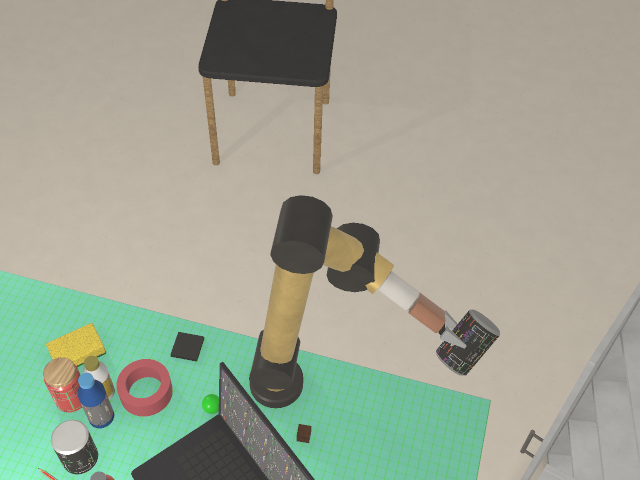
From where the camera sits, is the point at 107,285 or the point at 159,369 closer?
the point at 159,369

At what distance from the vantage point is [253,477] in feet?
5.569

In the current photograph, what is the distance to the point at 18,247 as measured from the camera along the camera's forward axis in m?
2.852

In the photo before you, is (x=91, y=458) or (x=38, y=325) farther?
(x=38, y=325)

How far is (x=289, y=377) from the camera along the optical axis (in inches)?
67.01

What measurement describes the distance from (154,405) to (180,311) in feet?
3.147

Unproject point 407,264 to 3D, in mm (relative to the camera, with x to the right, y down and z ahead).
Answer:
(302, 84, 2848)

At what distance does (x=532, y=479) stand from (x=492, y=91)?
1.649 meters

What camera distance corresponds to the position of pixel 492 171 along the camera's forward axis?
3.122 metres

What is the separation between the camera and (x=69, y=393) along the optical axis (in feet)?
5.654

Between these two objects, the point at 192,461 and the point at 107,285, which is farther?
the point at 107,285

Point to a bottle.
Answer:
(95, 401)

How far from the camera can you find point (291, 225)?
1356mm

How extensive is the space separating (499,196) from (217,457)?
1703 mm

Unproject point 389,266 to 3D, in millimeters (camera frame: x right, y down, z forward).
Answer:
(131, 50, 1556)

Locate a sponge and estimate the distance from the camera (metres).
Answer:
(77, 345), 1.850 metres

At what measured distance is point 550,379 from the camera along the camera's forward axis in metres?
2.589

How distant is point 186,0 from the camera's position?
12.182ft

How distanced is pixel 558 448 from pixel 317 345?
31.06 inches
